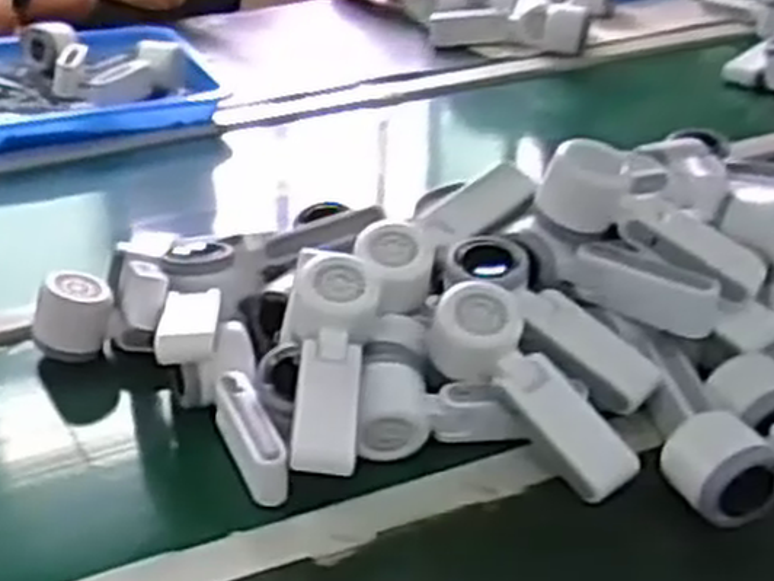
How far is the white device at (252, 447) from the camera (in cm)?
75.5
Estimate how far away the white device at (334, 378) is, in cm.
74.0
